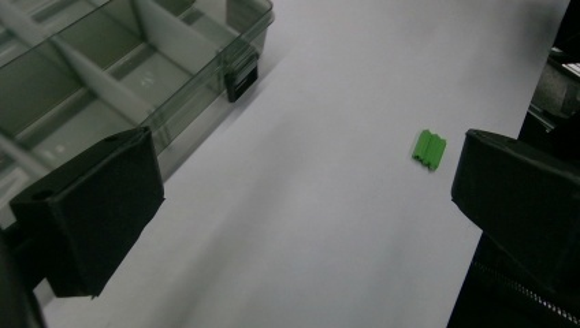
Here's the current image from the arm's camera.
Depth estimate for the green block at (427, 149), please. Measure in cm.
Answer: Approximately 20.6 cm.
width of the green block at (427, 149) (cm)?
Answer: Approximately 2.0 cm.
